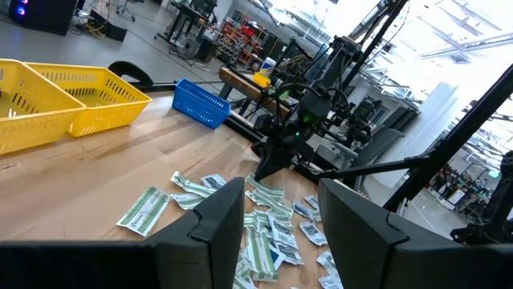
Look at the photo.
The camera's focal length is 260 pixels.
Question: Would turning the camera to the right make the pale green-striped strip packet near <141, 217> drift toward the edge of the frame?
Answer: Yes

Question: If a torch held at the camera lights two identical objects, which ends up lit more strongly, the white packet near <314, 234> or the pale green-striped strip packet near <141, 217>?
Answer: The pale green-striped strip packet

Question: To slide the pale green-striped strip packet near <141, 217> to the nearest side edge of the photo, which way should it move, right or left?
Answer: Left

